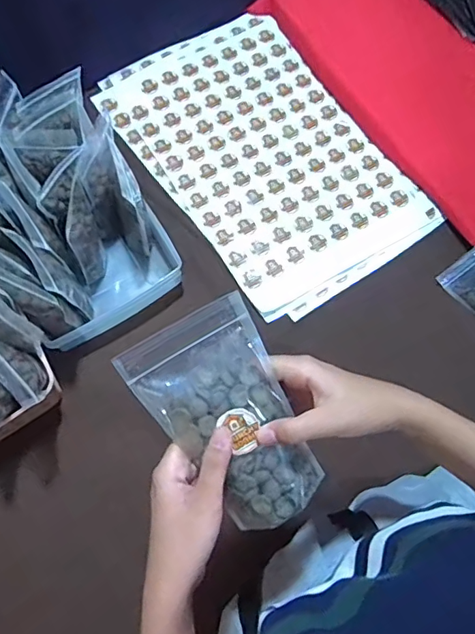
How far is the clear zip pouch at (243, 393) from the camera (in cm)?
38.3
